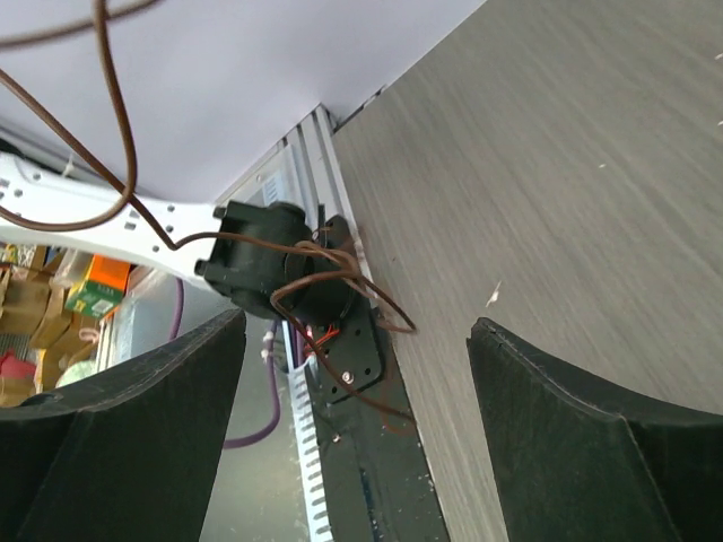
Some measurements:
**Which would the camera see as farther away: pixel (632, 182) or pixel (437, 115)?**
pixel (437, 115)

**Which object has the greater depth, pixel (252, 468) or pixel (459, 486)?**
pixel (252, 468)

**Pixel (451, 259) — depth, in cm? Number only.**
38.5

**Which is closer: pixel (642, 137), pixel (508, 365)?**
pixel (508, 365)

